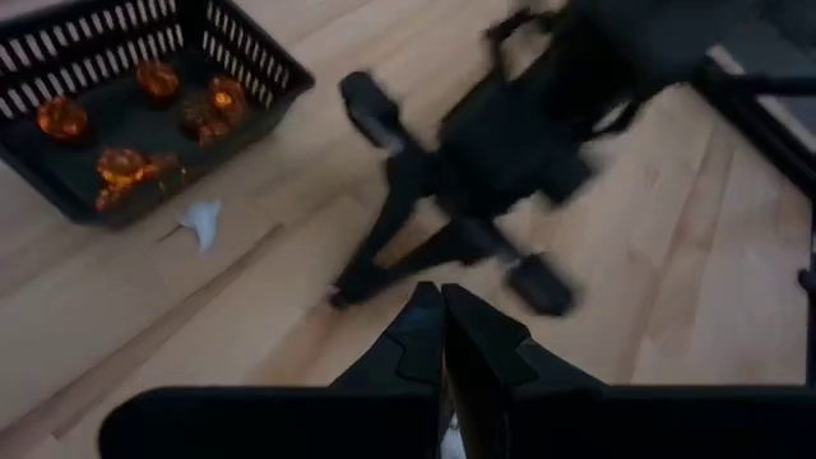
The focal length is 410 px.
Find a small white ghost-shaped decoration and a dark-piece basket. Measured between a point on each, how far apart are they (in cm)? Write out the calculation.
Small white ghost-shaped decoration: pixel (199, 218), depth ~ 25.6 cm
Dark-piece basket: pixel (74, 46), depth ~ 23.7 cm
Offset across the image ~ 11.8 cm
Depth offset = 25.6 - 23.7 = 1.9 cm
Distance = sqrt(offset across the image**2 + depth offset**2) = sqrt(11.8**2 + 1.9**2) = 12.0 cm
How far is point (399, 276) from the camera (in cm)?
24.4
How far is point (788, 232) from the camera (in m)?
0.55
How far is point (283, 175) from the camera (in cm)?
29.2
